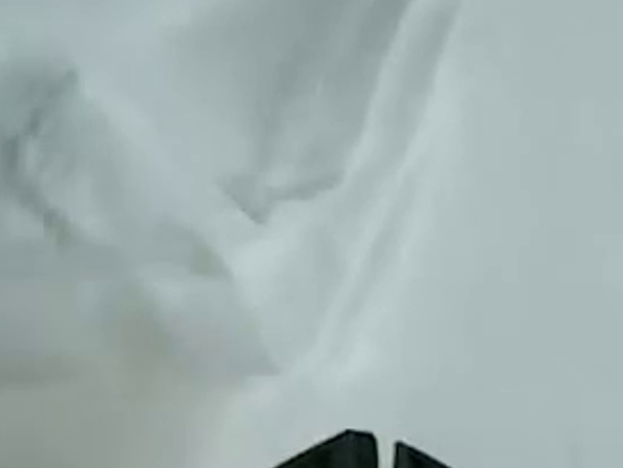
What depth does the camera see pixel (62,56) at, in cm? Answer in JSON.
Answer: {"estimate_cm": 23.5}
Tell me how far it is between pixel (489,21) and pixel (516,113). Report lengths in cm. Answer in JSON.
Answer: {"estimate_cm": 2.5}
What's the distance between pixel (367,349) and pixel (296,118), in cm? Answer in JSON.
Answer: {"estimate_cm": 5.6}
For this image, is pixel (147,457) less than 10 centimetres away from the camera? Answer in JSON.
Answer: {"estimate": false}
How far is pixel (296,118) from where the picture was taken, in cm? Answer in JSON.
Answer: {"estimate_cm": 24.1}
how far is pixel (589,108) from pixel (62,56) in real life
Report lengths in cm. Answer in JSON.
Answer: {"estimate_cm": 12.3}
